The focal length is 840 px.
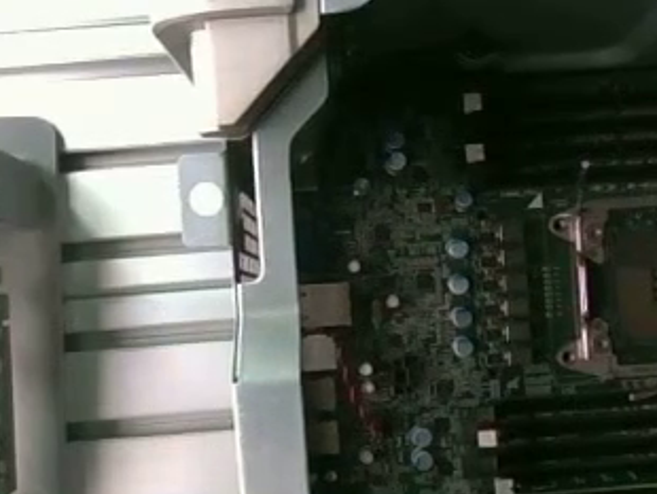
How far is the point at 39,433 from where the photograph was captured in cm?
36.7

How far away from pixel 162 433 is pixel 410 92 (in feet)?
0.601

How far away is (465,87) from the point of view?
344 mm

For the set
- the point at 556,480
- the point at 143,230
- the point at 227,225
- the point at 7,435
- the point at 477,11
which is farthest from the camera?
the point at 143,230

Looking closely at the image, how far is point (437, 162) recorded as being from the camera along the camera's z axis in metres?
0.353

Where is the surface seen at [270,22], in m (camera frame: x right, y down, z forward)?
(-0.014, -0.054, 0.210)

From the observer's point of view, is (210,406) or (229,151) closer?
(229,151)

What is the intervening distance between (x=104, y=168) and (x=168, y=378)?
0.318 ft

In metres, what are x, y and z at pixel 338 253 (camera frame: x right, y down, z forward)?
(0.005, 0.003, 0.353)

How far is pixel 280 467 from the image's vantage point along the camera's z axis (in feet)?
0.655

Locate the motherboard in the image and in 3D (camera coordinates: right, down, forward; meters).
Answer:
[431, 297], at (0.044, 0.022, 0.349)

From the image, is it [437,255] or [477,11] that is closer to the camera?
[477,11]

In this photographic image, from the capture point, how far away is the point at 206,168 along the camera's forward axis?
8.74 inches

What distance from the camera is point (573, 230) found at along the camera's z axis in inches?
13.61

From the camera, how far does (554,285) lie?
0.346 meters

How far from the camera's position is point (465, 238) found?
1.146ft

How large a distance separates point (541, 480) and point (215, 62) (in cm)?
21.5

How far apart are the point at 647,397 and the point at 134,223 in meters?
0.234
